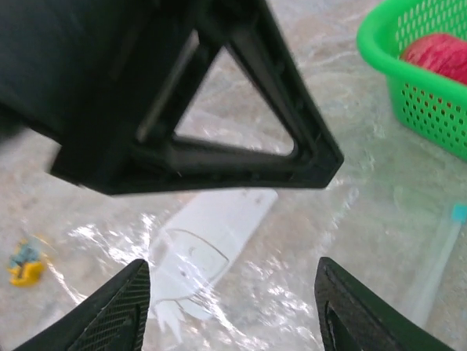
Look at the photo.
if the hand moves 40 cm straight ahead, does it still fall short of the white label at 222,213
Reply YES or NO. NO
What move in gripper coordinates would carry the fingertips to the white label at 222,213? left: 0.7 cm; down: 10.9 cm; forward: 18.6 cm
